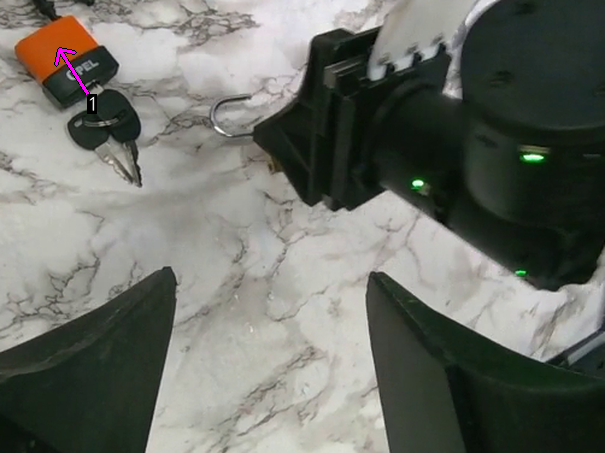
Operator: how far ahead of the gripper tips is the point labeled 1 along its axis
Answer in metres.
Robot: Approx. 0.179 m.
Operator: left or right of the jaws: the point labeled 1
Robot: Left.
